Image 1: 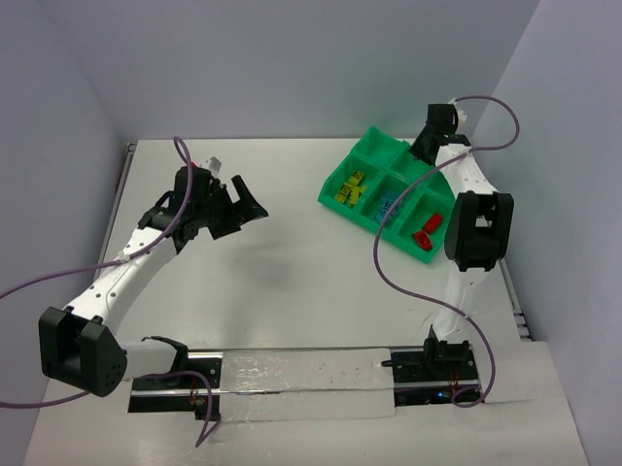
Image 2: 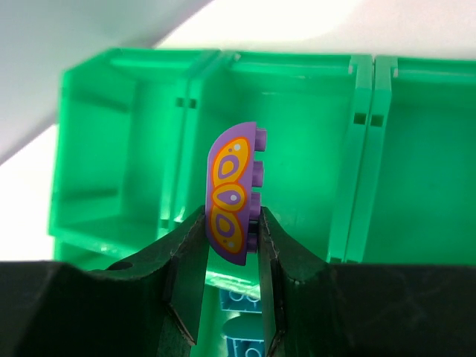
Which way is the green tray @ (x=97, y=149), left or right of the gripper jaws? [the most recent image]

left

